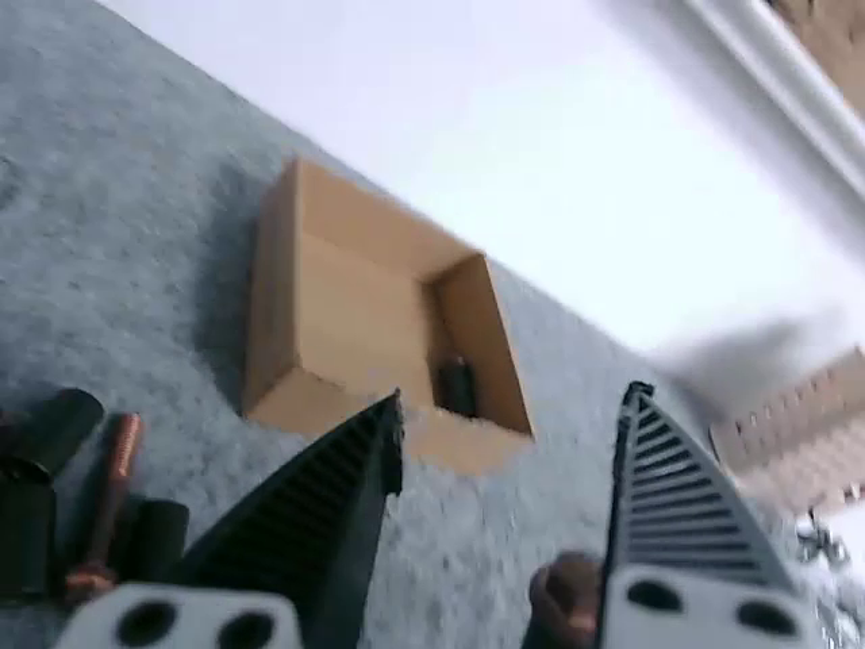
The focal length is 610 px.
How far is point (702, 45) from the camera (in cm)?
42.8
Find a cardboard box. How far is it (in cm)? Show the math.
Position in the image: (368, 294)
Edges: (253, 287), (509, 346)
Size in pixels = √((509 - 253)² + (346 - 287)²) = 263 px
Physical size ≈ 15.8 cm
Depth = focal length · physical size / size in pixels = 610 · 15.8 / 263 = 36.6 cm
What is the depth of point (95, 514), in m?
0.214
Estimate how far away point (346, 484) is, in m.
0.104
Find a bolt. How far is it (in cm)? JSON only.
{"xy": [88, 580], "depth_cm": 19.2}
